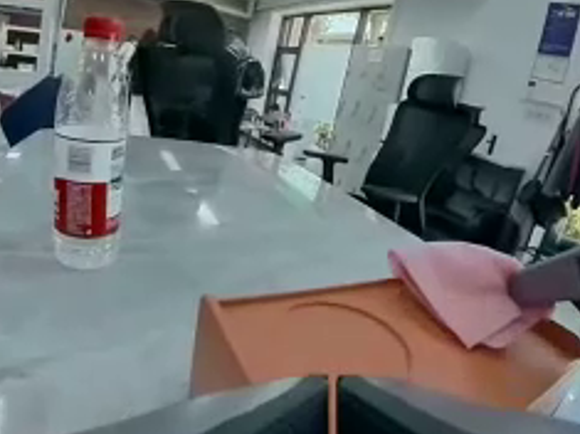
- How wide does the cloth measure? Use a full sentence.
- The real-world width of the cloth is close to 9.5 centimetres.
